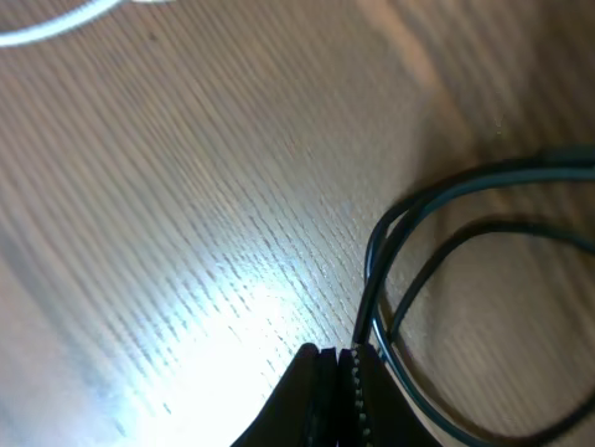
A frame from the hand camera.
The image puts point (x=461, y=392) at a depth of 16.4 centimetres.
Of point (x=221, y=374) and point (x=524, y=242), the camera is farther from point (x=221, y=374).
Point (x=92, y=123) lies at roughly 18.4 centimetres from the camera.
The distance from the camera to point (x=398, y=144) is 16.0 centimetres.
Looking through the camera, point (x=341, y=36) is about 16.1 centimetres away.
Point (x=546, y=19) lies at roughly 14.6 centimetres from the camera.
